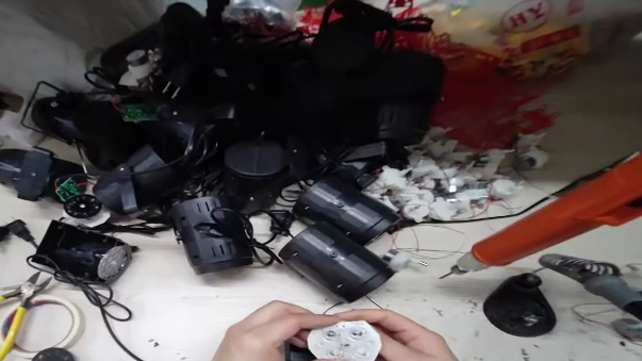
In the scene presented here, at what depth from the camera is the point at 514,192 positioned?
1.786ft

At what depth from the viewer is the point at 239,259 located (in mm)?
345

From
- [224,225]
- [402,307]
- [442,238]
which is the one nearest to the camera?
[224,225]

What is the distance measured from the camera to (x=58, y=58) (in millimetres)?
481

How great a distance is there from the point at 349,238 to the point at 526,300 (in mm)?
222

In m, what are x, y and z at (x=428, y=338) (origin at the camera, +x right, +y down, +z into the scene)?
(0.093, 0.172, 0.277)

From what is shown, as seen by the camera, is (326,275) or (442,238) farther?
(442,238)

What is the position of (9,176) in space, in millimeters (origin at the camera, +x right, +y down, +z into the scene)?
(-408, -25, 376)

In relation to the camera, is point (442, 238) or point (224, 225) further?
point (442, 238)

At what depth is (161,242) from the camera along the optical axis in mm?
396

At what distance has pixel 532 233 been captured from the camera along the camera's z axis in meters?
0.297

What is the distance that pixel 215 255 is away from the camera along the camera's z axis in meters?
0.323

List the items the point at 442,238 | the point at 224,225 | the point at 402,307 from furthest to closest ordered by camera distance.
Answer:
the point at 442,238 > the point at 402,307 > the point at 224,225

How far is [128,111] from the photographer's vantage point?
1.238ft

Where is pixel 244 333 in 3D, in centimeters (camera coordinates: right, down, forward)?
(-5.2, 15.1, 22.4)

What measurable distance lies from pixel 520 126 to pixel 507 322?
427mm

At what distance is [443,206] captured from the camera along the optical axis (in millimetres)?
502

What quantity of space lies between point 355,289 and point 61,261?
363mm

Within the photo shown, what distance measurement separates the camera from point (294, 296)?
377mm

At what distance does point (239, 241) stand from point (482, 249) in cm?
22.0

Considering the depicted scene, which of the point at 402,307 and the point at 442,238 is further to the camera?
the point at 442,238

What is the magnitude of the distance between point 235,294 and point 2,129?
0.534m

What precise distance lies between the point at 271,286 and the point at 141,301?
161 millimetres
